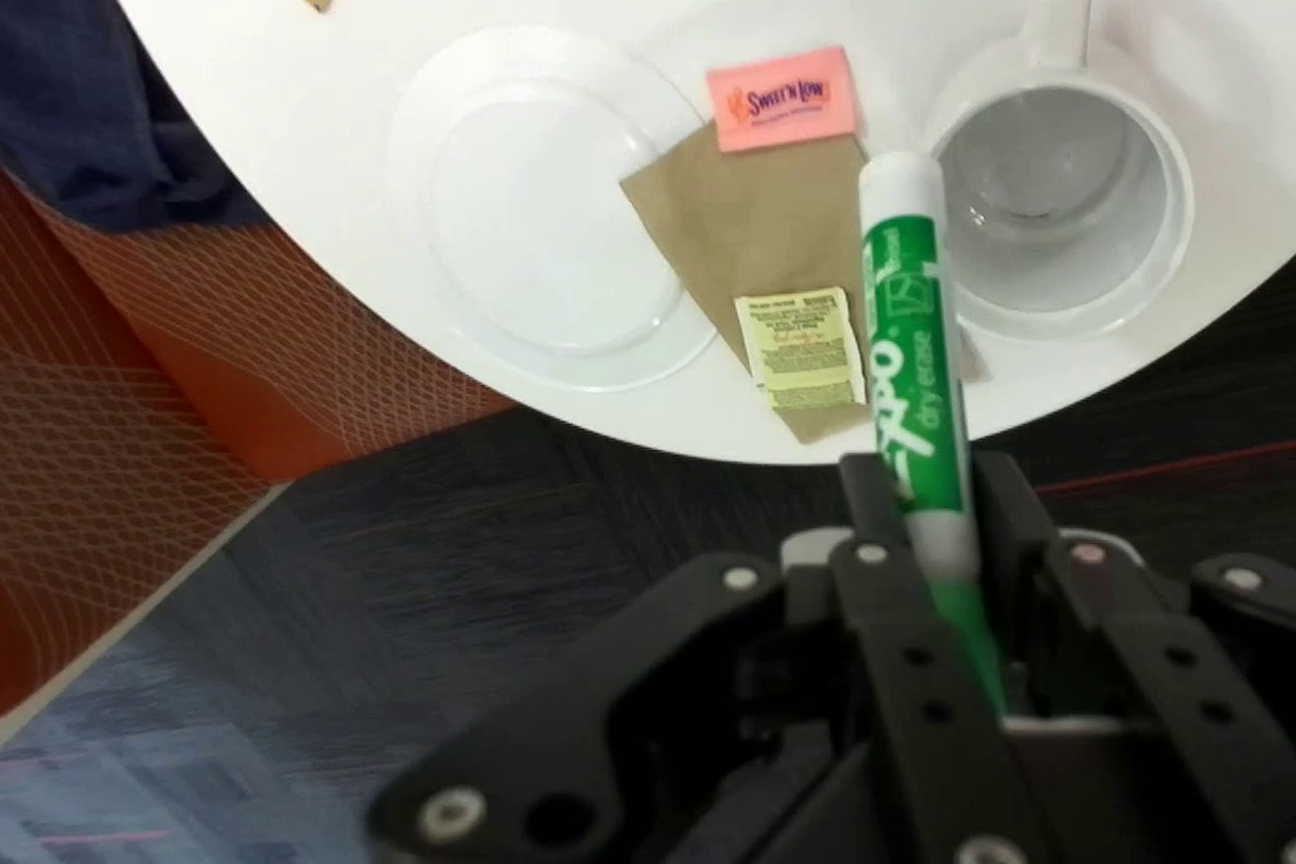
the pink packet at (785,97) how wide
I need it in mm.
Looks like 34 mm.
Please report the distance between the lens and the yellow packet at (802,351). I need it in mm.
Approximately 457 mm.
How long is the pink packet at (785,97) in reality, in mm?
Best guess, 61 mm.
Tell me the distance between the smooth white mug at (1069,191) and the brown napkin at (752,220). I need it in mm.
My estimate is 140 mm.
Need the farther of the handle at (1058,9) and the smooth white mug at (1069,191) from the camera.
It would be the smooth white mug.
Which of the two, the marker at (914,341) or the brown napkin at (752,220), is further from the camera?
The more distant is the brown napkin.
